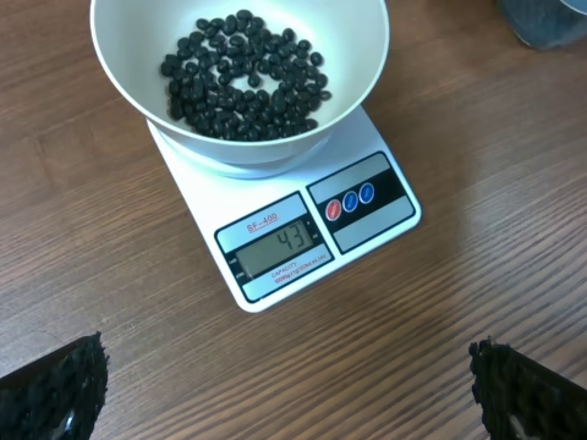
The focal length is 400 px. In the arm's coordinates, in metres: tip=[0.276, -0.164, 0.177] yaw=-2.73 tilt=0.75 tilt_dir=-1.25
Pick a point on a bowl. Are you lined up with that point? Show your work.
Bowl: at (140, 26)
Where the gripper would land if lowered straight down: (272, 347)
Gap right in the image ≈ -0.095 m
Gap up in the image ≈ 0.198 m
Image right, in the arm's axes = (cos(yaw), sin(yaw)) = (cos(-2.73), sin(-2.73)) = (-0.916, -0.400)
Image up, in the arm's axes = (-sin(yaw), cos(yaw)) = (0.400, -0.916)
Move = gap right * image right + gap up * image up = -0.095 * (-0.916, -0.400) + 0.198 * (0.400, -0.916) = (0.166, -0.143) m
Target = tip + move = (0.276, -0.164) + (0.166, -0.143) = (0.442, -0.307) m
Length of the move = sqrt(0.166^2 + (-0.143)^2) = 0.219 m
Lined up (within 0.02 m)? 0.219 >= 0.02, so no
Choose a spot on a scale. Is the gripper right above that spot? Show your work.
Scale: at (294, 215)
Where the gripper would land if lowered straight down: (272, 347)
Gap right in the image ≈ 0.012 m
Gap up in the image ≈ 0.090 m
Image right, in the arm's axes = (cos(yaw), sin(yaw)) = (cos(-2.73), sin(-2.73)) = (-0.916, -0.400)
Image up, in the arm's axes = (-sin(yaw), cos(yaw)) = (0.400, -0.916)
Move = gap right * image right + gap up * image up = 0.012 * (-0.916, -0.400) + 0.090 * (0.400, -0.916) = (0.025, -0.087) m
Target = tip + move = (0.276, -0.164) + (0.025, -0.087) = (0.301, -0.251) m
Length of the move = sqrt(0.025^2 + (-0.087)^2) = 0.091 m
Lined up (within 0.02 m)? 0.091 >= 0.02, so no
